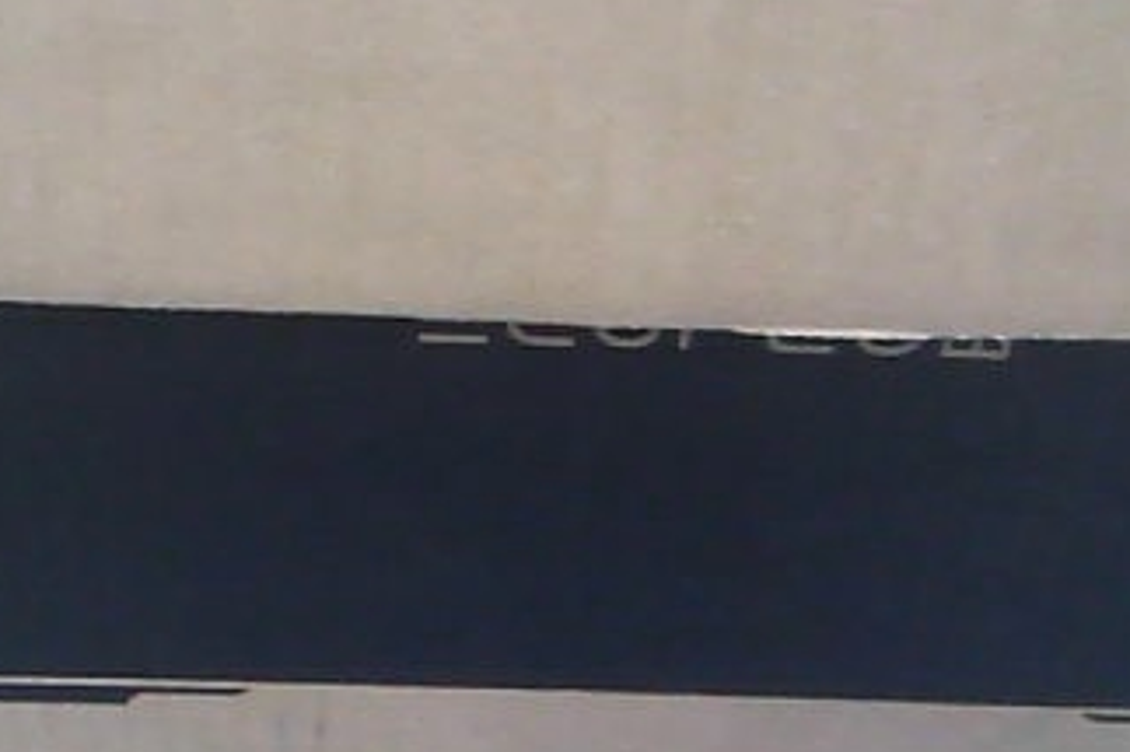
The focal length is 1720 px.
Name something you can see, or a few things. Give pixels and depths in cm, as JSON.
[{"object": "brown cardboard box black print", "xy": [36, 316], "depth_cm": 24.0}]
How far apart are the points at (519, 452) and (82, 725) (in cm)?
8.8
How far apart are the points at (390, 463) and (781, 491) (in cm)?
5.8
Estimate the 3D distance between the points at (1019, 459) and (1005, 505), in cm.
0.8
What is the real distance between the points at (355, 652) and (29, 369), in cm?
6.9
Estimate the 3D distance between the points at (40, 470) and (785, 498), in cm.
11.0
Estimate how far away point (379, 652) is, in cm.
27.2
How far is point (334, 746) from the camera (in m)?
0.281
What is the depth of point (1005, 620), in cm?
26.9
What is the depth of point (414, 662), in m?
0.273
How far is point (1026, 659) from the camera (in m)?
0.273
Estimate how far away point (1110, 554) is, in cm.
26.2
